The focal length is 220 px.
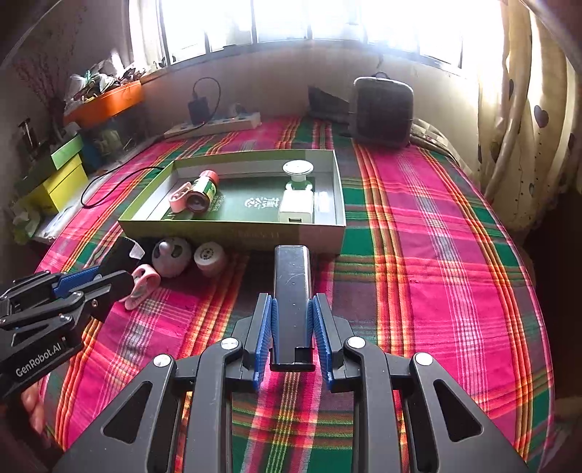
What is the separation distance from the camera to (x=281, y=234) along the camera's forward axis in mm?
188

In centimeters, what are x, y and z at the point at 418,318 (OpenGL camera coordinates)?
(10.2, -5.8, -14.9)

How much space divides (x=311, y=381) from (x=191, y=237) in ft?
0.533

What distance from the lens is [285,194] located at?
231 mm

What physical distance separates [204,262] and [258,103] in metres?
0.518

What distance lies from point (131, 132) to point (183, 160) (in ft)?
1.489

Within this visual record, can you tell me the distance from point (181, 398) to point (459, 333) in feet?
0.632

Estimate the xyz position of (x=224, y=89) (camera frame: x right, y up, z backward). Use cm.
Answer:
(-17.8, 42.4, -48.9)

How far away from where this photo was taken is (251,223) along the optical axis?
180mm

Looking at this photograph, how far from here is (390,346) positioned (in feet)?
0.451

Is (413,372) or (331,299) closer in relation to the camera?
(413,372)

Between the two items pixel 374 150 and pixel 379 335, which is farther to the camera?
pixel 374 150

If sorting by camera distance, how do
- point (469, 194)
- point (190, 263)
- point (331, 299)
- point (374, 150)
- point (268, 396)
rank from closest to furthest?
point (268, 396)
point (331, 299)
point (190, 263)
point (469, 194)
point (374, 150)

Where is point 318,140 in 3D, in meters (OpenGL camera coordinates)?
(0.054, 0.196, -0.391)

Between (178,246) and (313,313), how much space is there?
14.6 centimetres

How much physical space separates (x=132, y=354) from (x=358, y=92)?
468 mm

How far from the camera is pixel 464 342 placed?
127mm

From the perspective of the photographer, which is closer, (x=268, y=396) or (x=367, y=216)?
(x=268, y=396)

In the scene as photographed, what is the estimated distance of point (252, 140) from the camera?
40.1cm

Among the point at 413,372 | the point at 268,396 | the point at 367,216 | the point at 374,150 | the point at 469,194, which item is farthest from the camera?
the point at 374,150

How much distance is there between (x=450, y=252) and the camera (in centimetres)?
19.0

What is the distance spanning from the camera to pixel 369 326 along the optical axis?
0.494 ft

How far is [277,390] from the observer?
4.86 inches
